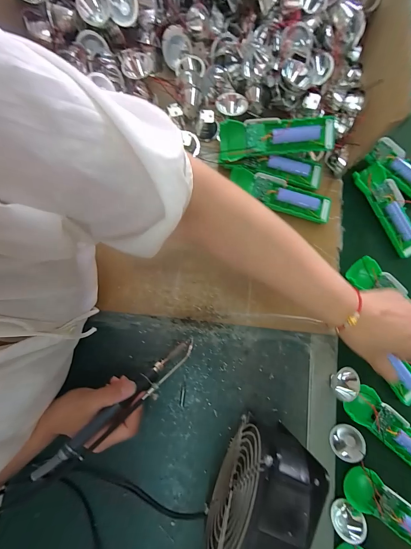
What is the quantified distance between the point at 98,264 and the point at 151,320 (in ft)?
0.350

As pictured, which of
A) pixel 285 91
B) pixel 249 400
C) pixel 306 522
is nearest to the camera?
pixel 306 522

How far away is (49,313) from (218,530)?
0.272 m

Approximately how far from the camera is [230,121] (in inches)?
14.54

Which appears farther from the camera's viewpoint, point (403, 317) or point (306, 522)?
point (403, 317)

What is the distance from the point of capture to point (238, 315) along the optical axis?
364mm

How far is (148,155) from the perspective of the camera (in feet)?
0.578

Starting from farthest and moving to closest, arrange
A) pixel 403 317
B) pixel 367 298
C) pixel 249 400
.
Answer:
1. pixel 249 400
2. pixel 367 298
3. pixel 403 317

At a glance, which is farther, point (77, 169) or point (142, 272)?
point (142, 272)

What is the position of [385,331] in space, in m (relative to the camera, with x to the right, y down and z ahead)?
(0.185, 0.060, 0.242)

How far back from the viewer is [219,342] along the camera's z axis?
36.0cm

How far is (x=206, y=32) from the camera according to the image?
0.390 metres

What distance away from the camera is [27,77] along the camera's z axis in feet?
0.469

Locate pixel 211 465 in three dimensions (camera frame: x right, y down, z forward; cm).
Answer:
(0.9, 26.1, 31.8)

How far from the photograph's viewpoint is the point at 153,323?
1.190 feet

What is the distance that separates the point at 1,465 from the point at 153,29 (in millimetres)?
551

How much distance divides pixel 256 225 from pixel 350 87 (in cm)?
33.0

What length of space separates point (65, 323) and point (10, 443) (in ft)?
0.395

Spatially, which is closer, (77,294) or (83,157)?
(83,157)

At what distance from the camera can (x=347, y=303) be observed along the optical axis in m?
0.243

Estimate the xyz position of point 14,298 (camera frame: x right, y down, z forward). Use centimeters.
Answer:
(-15.2, 2.1, 21.1)

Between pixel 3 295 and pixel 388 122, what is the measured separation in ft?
1.485

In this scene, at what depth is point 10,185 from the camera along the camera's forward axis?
154 millimetres
